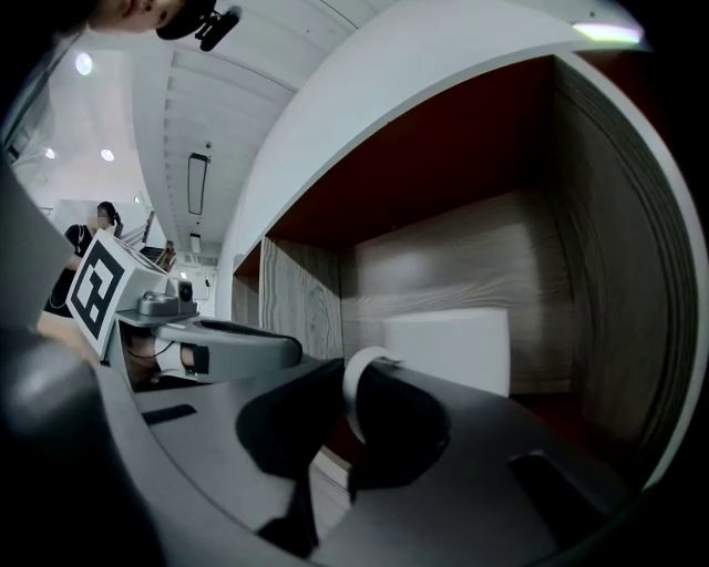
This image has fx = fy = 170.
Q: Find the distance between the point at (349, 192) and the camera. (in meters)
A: Its depth is about 0.138m.
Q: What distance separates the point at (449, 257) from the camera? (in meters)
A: Its depth is about 0.169m.
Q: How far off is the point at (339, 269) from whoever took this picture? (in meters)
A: The depth is 0.295m.
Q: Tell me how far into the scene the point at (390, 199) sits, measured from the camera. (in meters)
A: Looks like 0.152m.
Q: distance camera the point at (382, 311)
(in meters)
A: 0.226m or so.
